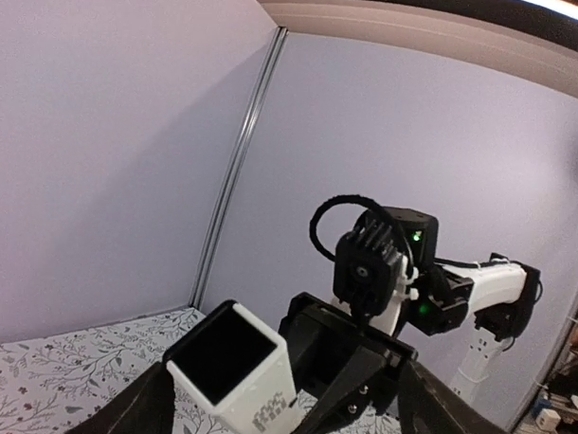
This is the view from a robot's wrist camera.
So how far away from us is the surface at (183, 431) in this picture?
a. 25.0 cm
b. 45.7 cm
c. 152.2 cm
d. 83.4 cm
b.
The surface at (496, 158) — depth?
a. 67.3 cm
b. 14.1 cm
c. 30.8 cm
a.
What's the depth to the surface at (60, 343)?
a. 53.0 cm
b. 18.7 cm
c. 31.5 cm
a.
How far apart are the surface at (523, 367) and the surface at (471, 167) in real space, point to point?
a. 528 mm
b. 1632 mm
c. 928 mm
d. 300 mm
a.
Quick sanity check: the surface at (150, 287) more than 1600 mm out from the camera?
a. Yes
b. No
b.
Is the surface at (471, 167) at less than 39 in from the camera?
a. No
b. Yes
b.
